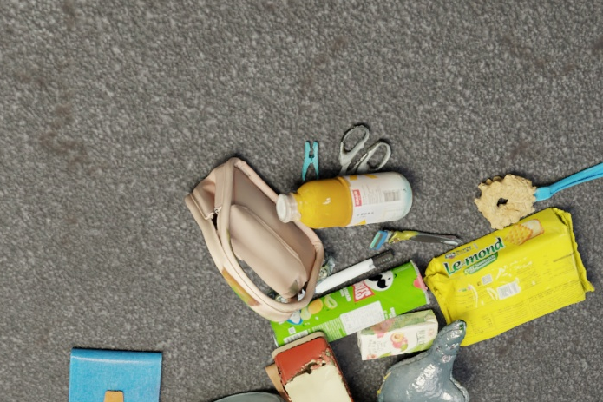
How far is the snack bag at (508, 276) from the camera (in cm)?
121.9
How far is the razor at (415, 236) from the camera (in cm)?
117.6
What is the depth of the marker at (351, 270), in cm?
118.5
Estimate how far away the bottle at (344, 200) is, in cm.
107.5
